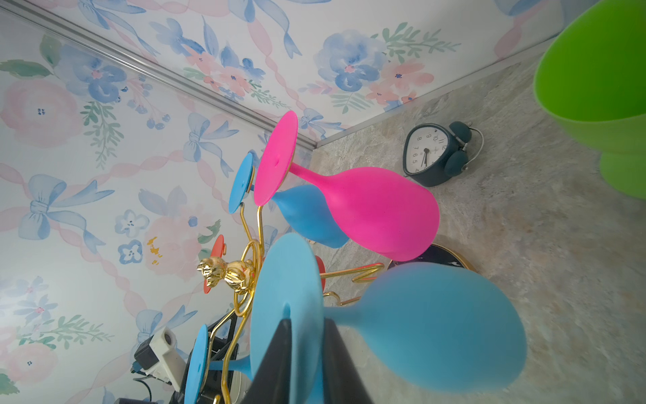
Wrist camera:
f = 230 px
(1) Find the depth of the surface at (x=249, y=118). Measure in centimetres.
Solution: Close to 76.6 cm.
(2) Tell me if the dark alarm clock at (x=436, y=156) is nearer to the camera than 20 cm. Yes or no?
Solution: no
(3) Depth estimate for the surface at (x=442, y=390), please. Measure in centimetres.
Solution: The depth is 14.3 cm.
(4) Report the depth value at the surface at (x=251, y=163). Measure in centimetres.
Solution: 26.4 cm, roughly.
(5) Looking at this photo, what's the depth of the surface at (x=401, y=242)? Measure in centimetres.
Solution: It's roughly 21.8 cm from the lens.
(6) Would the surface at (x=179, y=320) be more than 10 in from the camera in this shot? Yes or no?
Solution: yes
